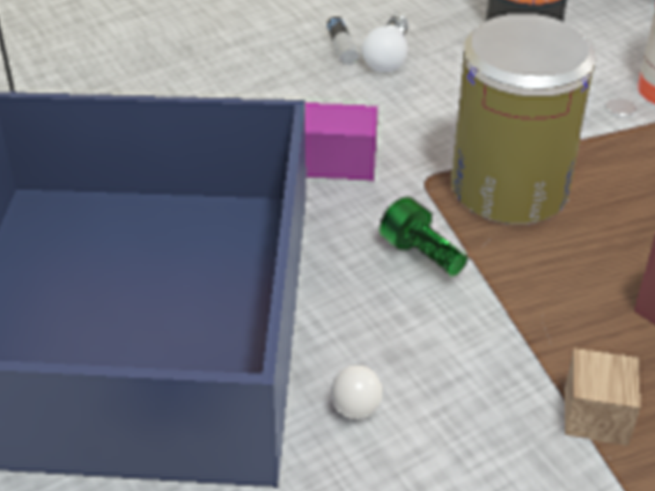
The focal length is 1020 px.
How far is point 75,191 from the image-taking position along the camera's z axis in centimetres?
65.4

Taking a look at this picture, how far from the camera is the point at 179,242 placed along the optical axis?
0.621 metres

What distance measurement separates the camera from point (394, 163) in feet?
2.234

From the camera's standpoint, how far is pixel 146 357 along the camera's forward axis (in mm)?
557

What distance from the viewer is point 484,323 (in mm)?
581

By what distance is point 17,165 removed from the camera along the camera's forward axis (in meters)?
0.641
